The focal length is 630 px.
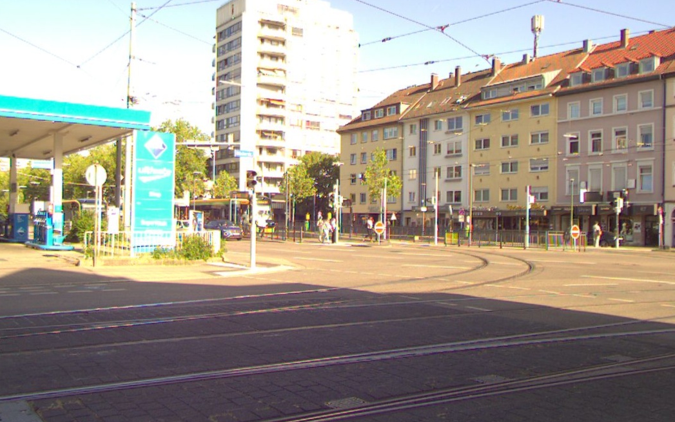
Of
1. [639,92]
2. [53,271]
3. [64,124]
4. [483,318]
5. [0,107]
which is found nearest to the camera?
[483,318]

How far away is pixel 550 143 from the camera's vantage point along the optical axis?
6780 centimetres

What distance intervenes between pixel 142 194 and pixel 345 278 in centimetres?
792

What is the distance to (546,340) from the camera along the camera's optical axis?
303 inches

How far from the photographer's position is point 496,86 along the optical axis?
2887 inches

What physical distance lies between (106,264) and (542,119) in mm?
59453

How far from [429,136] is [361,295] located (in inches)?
2774

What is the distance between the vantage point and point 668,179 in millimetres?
59361

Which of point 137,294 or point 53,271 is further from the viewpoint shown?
point 53,271

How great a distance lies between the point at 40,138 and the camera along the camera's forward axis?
28.6 m

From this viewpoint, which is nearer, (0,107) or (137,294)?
(137,294)

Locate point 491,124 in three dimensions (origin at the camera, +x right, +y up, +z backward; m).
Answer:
(16.54, 9.07, -73.25)

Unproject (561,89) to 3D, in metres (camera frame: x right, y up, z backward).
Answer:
(21.77, 11.53, -67.06)

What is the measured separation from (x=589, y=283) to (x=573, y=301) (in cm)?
339

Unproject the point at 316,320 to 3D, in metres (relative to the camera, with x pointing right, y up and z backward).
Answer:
(-0.30, -1.39, -8.43)

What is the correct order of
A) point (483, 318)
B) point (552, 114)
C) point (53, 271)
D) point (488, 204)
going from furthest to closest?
point (488, 204) > point (552, 114) > point (53, 271) > point (483, 318)

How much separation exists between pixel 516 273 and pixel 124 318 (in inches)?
446

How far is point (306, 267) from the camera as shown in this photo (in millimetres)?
18311

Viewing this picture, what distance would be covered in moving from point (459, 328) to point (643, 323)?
306 cm

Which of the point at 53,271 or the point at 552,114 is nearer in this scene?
the point at 53,271

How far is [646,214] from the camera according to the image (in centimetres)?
6138

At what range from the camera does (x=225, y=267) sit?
56.9 ft

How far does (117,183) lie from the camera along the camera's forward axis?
3231 cm
